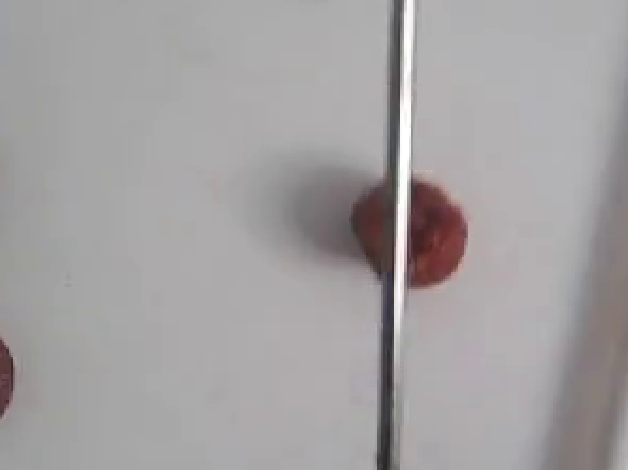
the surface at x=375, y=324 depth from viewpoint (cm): 23.6
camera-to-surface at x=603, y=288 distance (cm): 23.2
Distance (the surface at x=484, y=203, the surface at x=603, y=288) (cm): 3.3
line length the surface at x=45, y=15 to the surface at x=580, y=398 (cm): 14.8
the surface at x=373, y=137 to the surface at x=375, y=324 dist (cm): 4.2
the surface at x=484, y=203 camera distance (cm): 23.5
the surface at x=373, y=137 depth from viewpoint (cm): 23.7
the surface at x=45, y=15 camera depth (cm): 24.4
